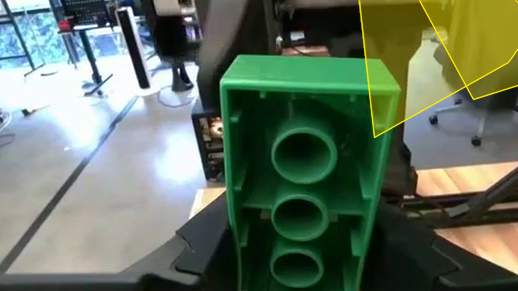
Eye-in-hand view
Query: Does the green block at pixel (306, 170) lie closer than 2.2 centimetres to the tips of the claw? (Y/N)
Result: N.
